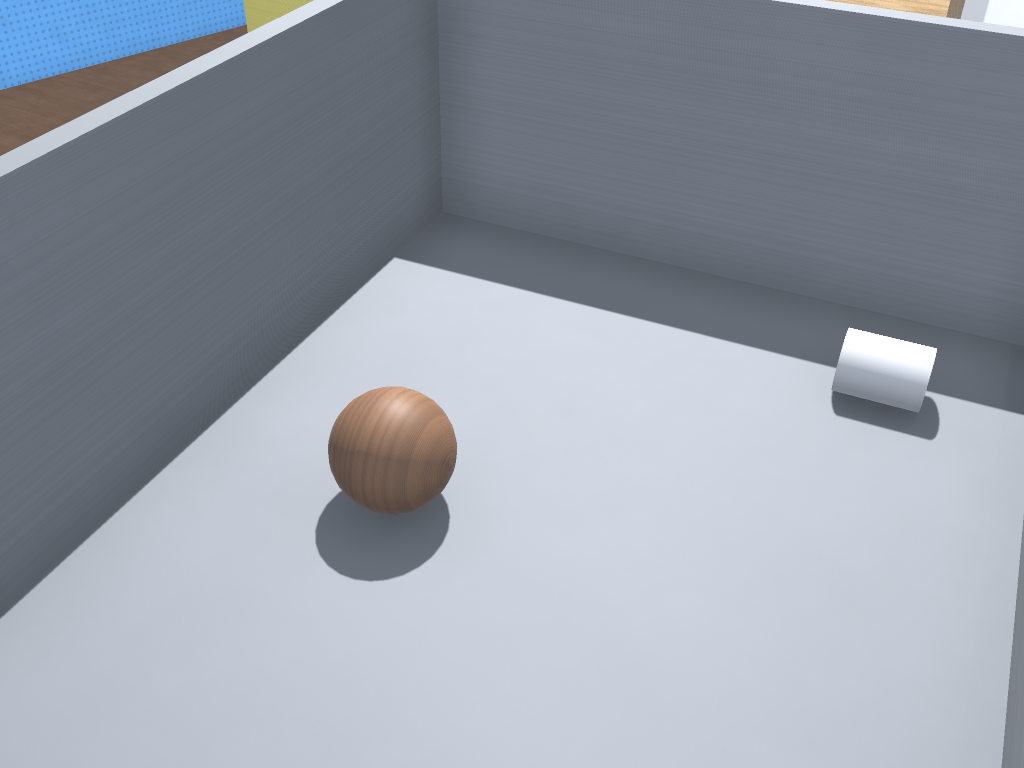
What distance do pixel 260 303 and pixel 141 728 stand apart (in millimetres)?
227

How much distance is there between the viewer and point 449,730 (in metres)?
0.387

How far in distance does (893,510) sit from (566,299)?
0.747 feet

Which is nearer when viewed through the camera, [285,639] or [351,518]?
[285,639]

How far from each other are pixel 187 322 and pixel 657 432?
0.760 feet

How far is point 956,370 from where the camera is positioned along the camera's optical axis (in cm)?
57.4

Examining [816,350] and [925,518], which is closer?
[925,518]

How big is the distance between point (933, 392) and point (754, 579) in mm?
179

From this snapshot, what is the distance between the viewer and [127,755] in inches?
14.82

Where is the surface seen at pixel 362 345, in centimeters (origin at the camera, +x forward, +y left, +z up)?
(58.4, 8.2, 2.1)

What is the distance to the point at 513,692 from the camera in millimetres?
401

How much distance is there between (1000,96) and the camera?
52.9cm

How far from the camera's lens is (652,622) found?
1.409 feet

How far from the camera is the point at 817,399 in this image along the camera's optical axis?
55.1 cm

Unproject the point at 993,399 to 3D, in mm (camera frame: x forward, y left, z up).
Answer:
(554, -252, -8)

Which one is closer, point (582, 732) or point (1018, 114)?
point (582, 732)

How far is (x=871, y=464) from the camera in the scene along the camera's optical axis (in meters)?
0.510
